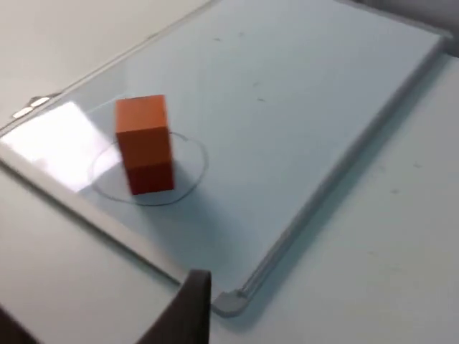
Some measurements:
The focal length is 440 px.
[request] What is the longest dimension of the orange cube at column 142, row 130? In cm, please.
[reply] 10.5 cm
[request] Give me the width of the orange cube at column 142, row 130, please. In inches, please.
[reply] 1.9 in
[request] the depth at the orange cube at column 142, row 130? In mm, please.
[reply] 416 mm
